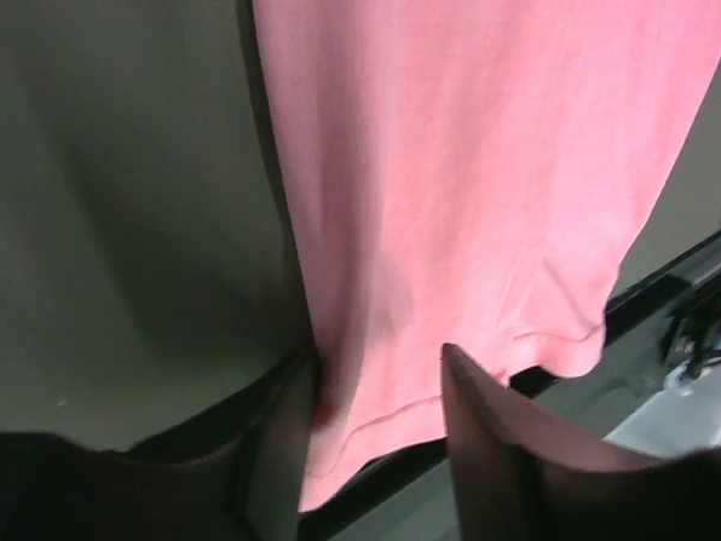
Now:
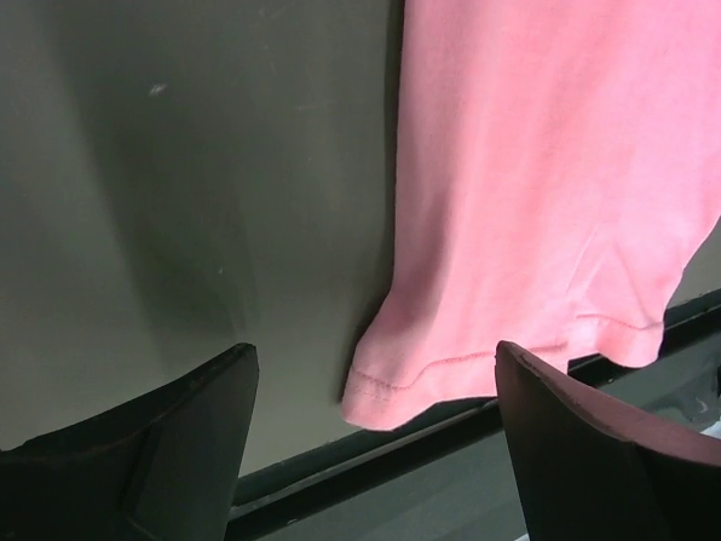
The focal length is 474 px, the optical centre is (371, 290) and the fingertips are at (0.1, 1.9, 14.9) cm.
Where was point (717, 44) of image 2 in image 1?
[635, 35]
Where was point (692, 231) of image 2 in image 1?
[625, 227]
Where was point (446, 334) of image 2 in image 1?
[369, 397]
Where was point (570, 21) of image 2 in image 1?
[461, 37]
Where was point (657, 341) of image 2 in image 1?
[599, 343]
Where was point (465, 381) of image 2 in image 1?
[398, 435]
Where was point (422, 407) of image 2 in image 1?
[352, 472]
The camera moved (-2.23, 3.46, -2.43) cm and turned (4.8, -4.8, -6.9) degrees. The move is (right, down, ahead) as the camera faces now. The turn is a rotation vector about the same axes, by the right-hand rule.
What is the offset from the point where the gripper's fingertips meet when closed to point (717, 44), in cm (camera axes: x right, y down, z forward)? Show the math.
Match in image 1: (635, 35)
Lens distortion: small
Corrected for the turn = (635, 35) rotated by (-4.8, 4.8, 6.9) degrees = (705, 108)
Parallax in y = 108 - 44 = 64 px
Pixels from centre = 108 - 290 = -182 px
Depth = (focal length * move down - pixels from centre * move ahead) / parallax = (474 * 3.46 - (-182) * (-2.43)) / 64 = (1640.04 - 442.26) / 64 = 1197.78 / 64 = 18.7 cm
Right of the camera: about 13.8 cm
Down from the camera: about -9.8 cm
Offset = (right, down, depth) - fingertips = (13.8, -9.8, 18.7) - (0.1, 1.9, 14.9) = (13.7, -11.7, 3.8) cm
Between the fingers? no
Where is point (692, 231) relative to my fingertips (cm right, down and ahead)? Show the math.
Match in image 1: (625, 227)
Lens distortion: small
Corrected for the turn = (625, 227) rotated by (-4.8, 4.8, 6.9) degrees = (681, 300)
Parallax in y = 300 - 231 = 69 px
Pixels from centre = 300 - 290 = 10 px
Depth = (focal length * move down - pixels from centre * move ahead) / parallax = (474 * 3.46 - 10 * (-2.43)) / 69 = (1640.04 - (-24.3)) / 69 = 1664.34 / 69 = 24.1 cm
Right of the camera: about 16.6 cm
Down from the camera: about -3.0 cm
Offset = (right, down, depth) - fingertips = (16.6, -3.0, 24.1) - (0.1, 1.9, 14.9) = (16.5, -4.9, 9.2) cm
Between the fingers? no
